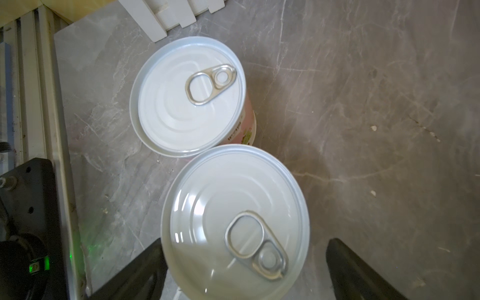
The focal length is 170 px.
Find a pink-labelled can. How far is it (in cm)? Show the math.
Location: (192, 111)
Edges: (129, 108), (246, 85)
Size in the image = √((246 − 129)² + (108 − 85)²) = 119 px
Actual size ≈ 7.5 cm
Depth = focal length × actual size ÷ size in the image = 170 × 7.5 ÷ 119 = 10.7 cm
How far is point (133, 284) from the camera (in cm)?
7.0
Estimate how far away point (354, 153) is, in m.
0.14
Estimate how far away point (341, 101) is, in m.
0.15
